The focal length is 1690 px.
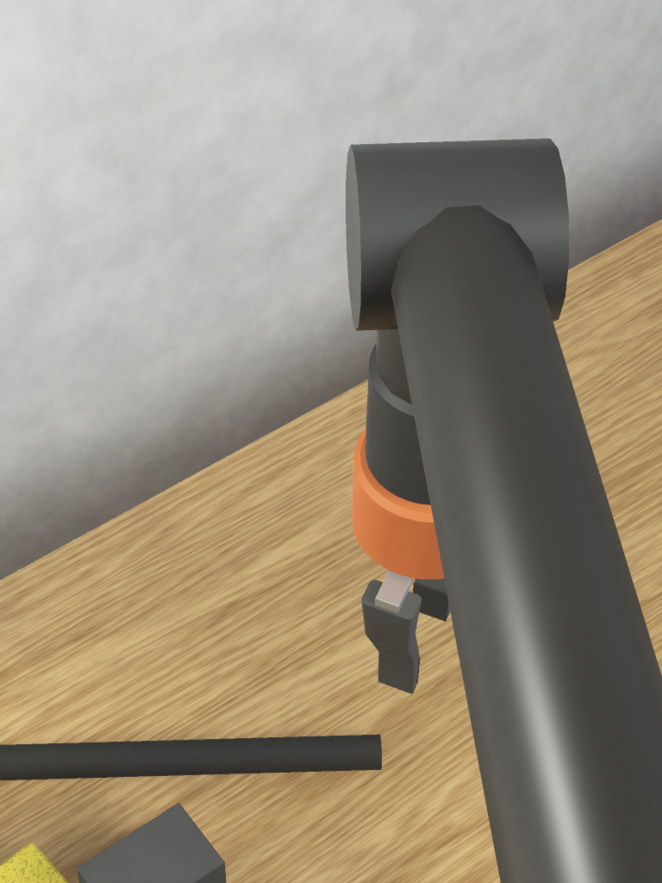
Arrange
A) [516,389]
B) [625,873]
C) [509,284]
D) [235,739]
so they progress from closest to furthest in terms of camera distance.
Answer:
1. [625,873]
2. [516,389]
3. [509,284]
4. [235,739]

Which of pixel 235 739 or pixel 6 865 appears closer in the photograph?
pixel 6 865

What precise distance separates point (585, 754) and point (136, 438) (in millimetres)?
1278

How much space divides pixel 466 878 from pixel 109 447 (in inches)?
25.28

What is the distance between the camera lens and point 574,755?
0.409 meters

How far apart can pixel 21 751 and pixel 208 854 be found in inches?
7.45

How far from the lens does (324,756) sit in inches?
47.03

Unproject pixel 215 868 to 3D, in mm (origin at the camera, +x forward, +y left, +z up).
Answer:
(1065, 72, -269)

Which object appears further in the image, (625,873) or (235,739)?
(235,739)

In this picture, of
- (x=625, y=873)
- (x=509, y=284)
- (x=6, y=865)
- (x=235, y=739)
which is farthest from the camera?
(x=235, y=739)

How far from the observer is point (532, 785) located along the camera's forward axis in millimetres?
409

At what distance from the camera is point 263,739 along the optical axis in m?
1.202

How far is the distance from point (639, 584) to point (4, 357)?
1.881 ft

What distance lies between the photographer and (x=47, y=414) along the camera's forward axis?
5.091 feet

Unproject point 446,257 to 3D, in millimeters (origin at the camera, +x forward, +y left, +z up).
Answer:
(578, -39, 63)

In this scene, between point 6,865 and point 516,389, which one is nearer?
point 516,389

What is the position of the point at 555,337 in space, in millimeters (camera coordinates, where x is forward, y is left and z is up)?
(560, -74, 34)

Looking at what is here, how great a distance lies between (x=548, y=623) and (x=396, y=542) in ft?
0.950

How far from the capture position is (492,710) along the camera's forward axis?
1.430 ft

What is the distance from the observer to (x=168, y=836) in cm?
107.8

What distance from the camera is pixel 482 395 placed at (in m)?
0.518

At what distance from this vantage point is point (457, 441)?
51.1 centimetres

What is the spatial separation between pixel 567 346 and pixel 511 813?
110.8 cm
